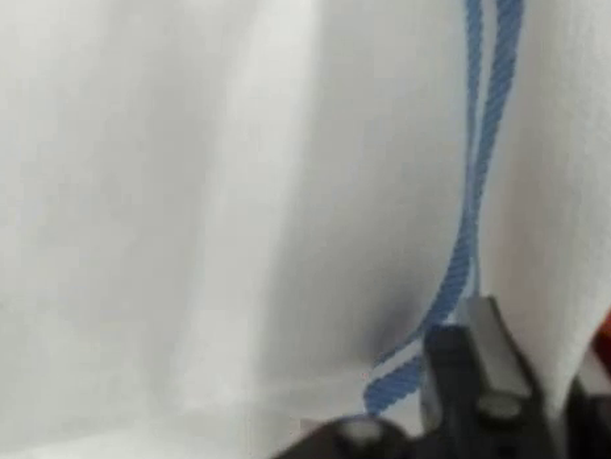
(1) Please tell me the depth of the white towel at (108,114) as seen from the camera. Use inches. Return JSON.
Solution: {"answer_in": 8.5}
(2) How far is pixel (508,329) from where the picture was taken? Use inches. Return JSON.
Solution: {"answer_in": 6.2}
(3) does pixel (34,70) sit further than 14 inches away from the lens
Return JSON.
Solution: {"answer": false}
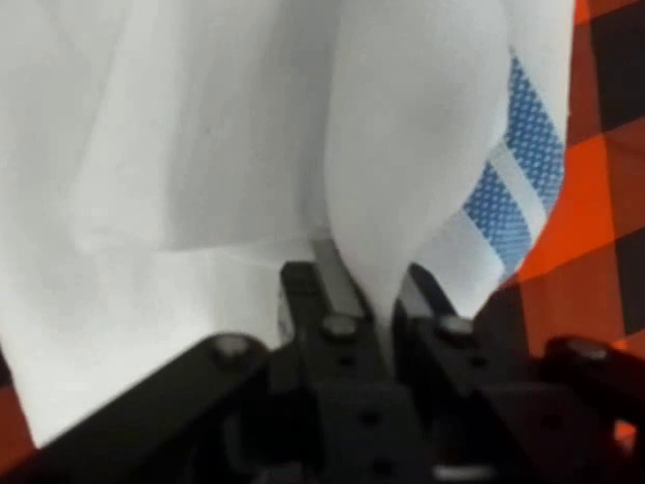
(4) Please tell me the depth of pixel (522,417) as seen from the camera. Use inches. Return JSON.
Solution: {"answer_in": 4.1}
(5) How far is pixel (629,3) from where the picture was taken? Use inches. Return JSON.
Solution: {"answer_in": 10.7}
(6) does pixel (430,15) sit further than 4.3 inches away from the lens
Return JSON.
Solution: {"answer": true}
